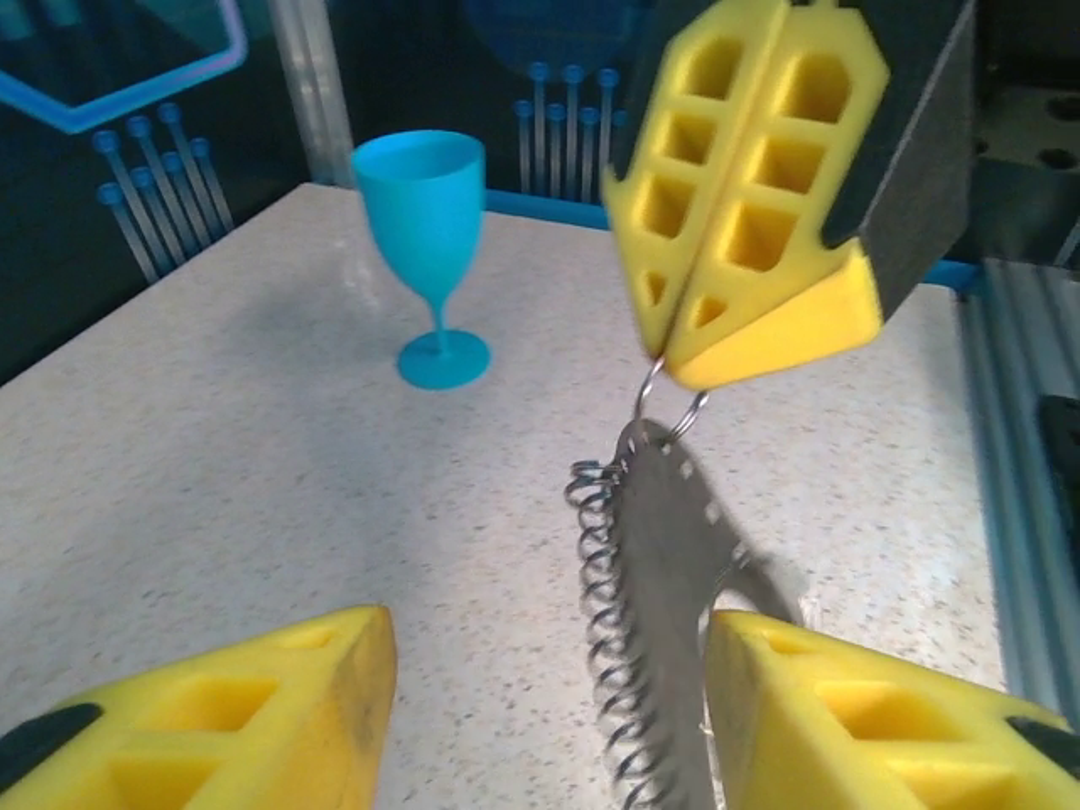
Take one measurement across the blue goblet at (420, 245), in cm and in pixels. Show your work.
True span ≈ 18.3 cm
Endpoints: (417, 130), (424, 387)
Span in pixels = √((424 - 417)² + (387 - 130)²) = 257 px
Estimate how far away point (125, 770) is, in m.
0.060
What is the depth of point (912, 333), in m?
0.534
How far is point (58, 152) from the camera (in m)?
0.524
